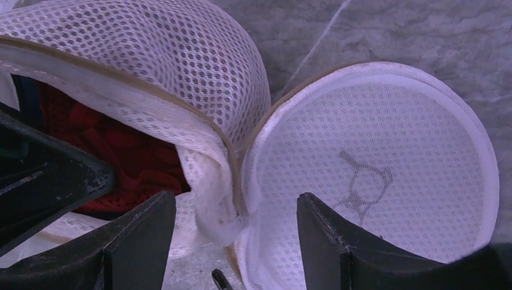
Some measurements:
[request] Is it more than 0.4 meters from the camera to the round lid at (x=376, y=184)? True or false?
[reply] False
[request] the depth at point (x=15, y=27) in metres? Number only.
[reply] 0.166
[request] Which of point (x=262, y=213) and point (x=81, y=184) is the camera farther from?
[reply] point (x=262, y=213)
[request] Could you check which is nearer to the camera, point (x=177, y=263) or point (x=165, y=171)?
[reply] point (x=165, y=171)
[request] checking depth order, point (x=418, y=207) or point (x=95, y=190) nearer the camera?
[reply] point (x=95, y=190)
